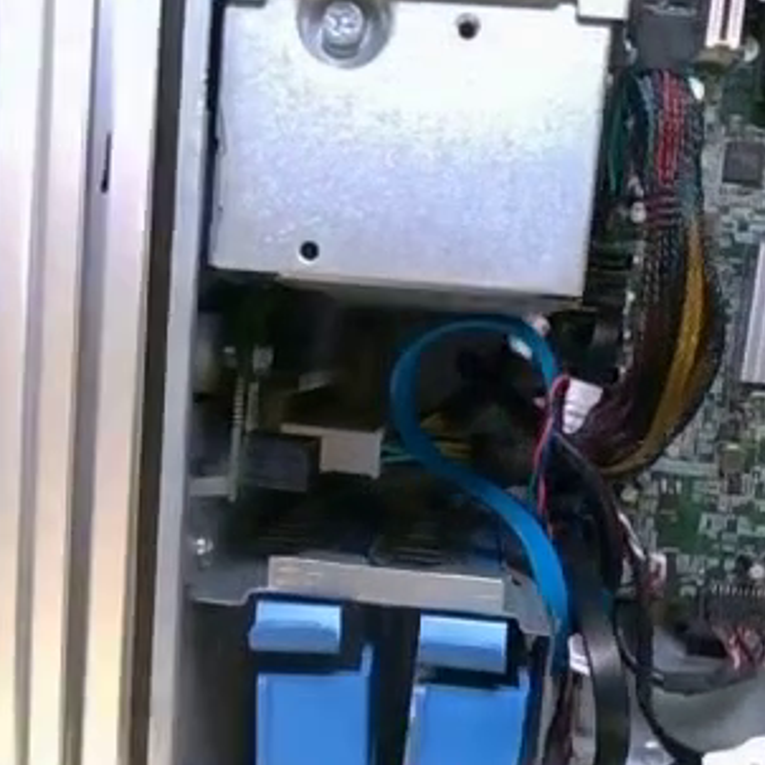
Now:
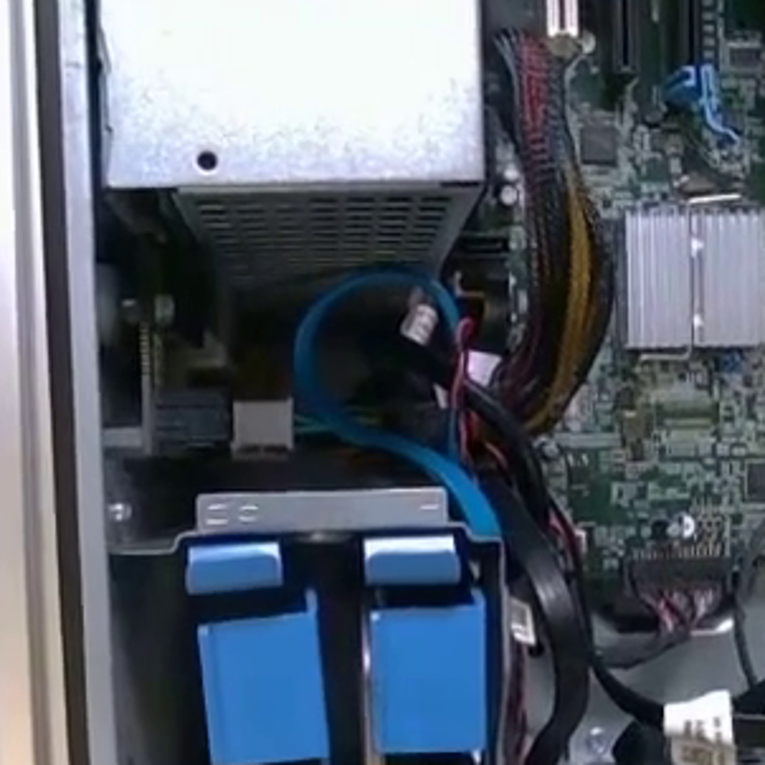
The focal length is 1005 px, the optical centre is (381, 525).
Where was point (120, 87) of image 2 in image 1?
[233, 168]
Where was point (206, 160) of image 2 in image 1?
[308, 250]
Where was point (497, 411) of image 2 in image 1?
[583, 465]
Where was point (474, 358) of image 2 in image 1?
[573, 394]
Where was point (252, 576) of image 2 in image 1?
[310, 643]
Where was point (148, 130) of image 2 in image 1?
[255, 215]
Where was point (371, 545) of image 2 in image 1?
[427, 623]
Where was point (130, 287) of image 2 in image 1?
[231, 334]
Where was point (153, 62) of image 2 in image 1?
[268, 146]
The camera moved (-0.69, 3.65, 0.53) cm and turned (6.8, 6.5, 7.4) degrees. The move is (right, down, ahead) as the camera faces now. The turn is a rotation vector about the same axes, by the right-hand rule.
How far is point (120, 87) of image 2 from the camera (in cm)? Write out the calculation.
Same point in image 1: (233, 168)
Lens distortion: small
Without the rotation = (233, 168) rotated by (-6.8, -6.5, -7.4) degrees = (84, 319)
Shift in y = 319 − 87 = 232 px
Pixels from centre = 319 − 525 = -206 px
Depth = (focal length × move down − pixels from centre × move ahead) ÷ shift = (1005 × 3.65 − (-206) × 0.53) ÷ 232 = (3668.25 − (-109.18)) ÷ 232 = 3777.43 ÷ 232 = 16.3 cm
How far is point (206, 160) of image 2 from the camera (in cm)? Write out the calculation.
Same point in image 1: (308, 250)
Lens distortion: small
Without the rotation = (308, 250) rotated by (-6.8, -6.5, -7.4) degrees = (168, 390)
Shift in y = 390 − 160 = 230 px
Pixels from centre = 390 − 525 = -135 px
Depth = (focal length × move down − pixels from centre × move ahead) ÷ shift = (1005 × 3.65 − (-135) × 0.53) ÷ 230 = (3668.25 − (-71.55)) ÷ 230 = 3739.8 ÷ 230 = 16.3 cm
